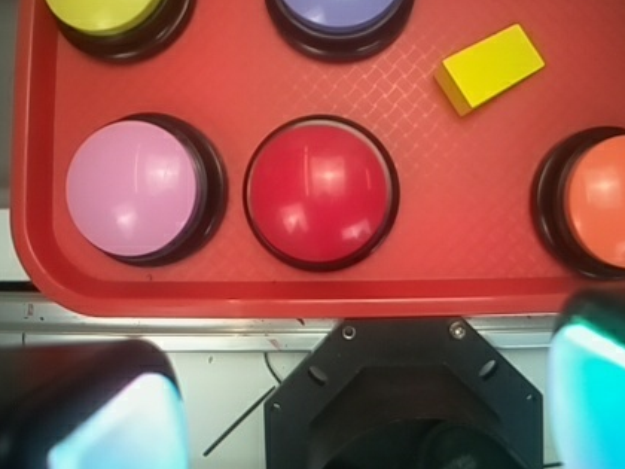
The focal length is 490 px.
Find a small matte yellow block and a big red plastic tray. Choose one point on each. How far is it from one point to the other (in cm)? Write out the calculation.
Small matte yellow block: pixel (490, 66), depth: about 27.1 cm
Big red plastic tray: pixel (362, 274), depth: about 28.2 cm
Gap across the image: about 13.7 cm
Depth gap = 28.2 - 27.1 = 1.1 cm
Distance = sqrt(gap across the image^2 + depth gap^2) = sqrt(13.7^2 + 1.1^2) = 13.7 cm
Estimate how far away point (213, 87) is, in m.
0.28
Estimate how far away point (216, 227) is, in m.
0.28
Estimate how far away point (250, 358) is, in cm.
28.2
